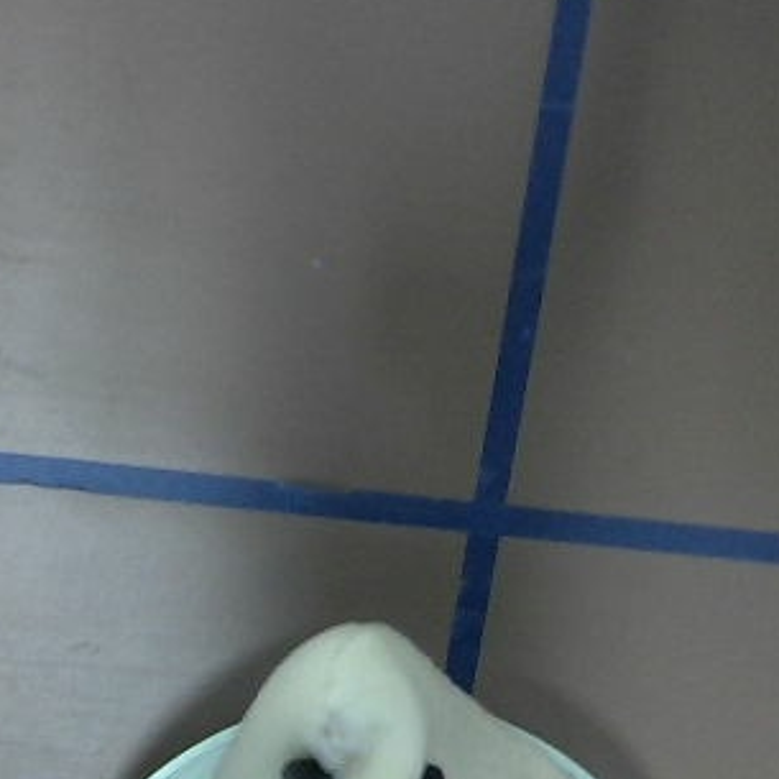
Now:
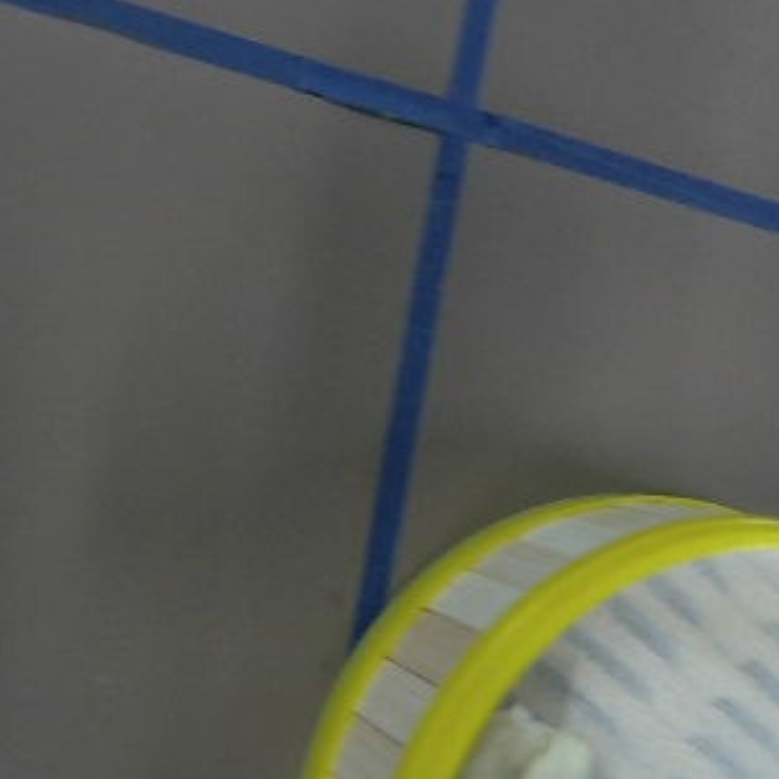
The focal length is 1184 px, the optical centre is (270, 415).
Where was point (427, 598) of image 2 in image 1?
out of view
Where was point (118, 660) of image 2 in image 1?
out of view
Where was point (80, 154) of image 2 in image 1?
out of view
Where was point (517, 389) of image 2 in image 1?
out of view
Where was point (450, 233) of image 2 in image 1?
out of view
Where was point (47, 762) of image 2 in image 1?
out of view
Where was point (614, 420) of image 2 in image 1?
out of view
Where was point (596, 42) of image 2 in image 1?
out of view
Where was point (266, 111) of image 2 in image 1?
out of view
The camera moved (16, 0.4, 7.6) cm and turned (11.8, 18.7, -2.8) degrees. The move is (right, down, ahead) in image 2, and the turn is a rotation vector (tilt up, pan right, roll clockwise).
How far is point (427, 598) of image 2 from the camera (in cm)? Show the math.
Match in image 1: out of view, so can't triangulate
Depth by eye ≈ 33.8 cm
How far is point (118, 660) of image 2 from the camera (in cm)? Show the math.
Match in image 1: out of view, so can't triangulate
Depth by eye ≈ 32.8 cm
